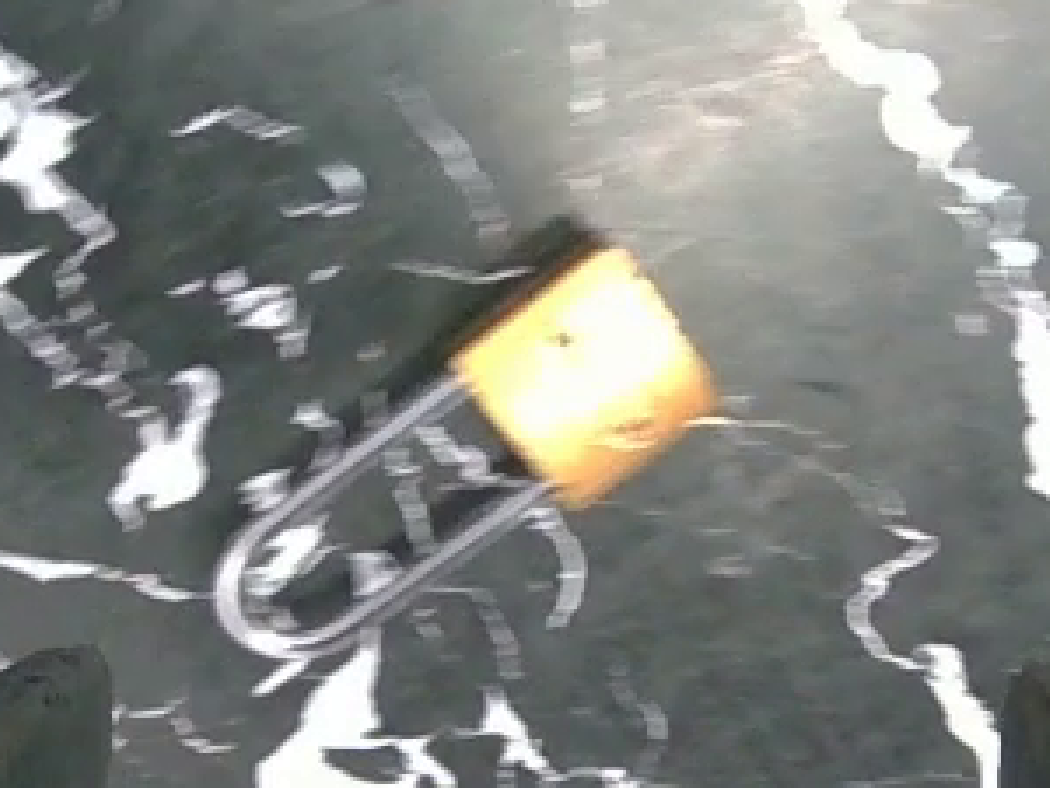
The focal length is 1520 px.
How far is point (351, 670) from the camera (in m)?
0.227
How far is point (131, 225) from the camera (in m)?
0.189
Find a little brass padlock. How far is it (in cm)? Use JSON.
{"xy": [582, 372], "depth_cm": 20.4}
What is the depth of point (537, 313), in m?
0.200
